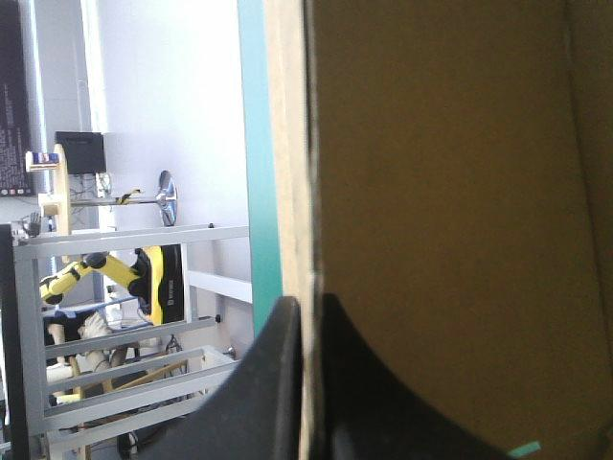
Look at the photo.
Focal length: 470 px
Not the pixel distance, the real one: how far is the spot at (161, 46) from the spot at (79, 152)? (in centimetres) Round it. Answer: roughly 174 centimetres
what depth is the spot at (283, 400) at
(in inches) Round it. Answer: It's roughly 3 inches from the lens.
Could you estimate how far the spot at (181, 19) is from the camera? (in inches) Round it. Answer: Estimated at 143 inches.
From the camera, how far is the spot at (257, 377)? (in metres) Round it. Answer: Roughly 0.08 metres.
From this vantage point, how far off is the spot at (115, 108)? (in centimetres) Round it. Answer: The spot at (115, 108) sits about 510 centimetres away.
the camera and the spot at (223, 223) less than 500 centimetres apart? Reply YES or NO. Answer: YES
